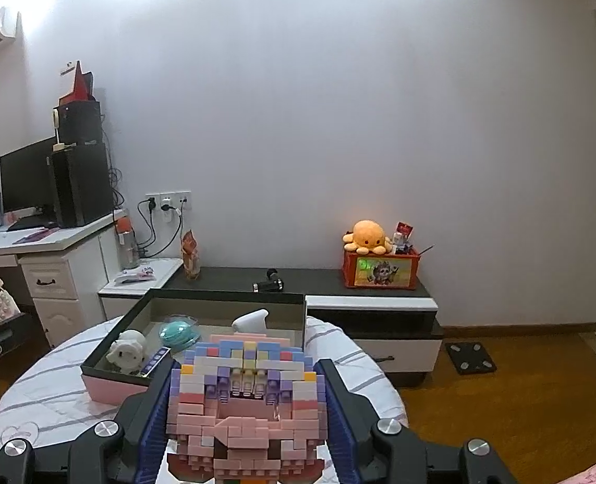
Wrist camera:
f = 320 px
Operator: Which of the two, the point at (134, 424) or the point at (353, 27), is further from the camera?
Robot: point at (353, 27)
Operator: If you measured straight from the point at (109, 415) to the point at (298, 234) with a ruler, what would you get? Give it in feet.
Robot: 4.3
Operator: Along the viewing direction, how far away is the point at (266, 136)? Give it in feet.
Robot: 4.7
